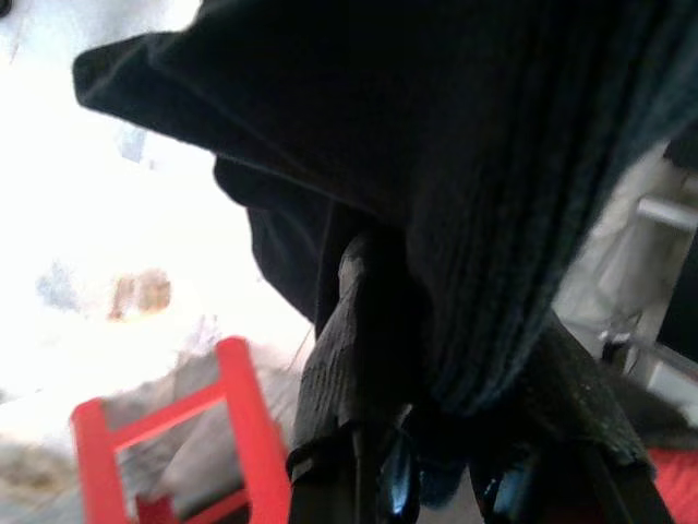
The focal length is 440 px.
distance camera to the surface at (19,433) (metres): 0.833
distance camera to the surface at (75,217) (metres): 0.691
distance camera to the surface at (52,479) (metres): 0.914
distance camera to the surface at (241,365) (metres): 0.792
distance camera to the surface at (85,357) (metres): 0.817
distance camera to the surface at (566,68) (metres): 0.054
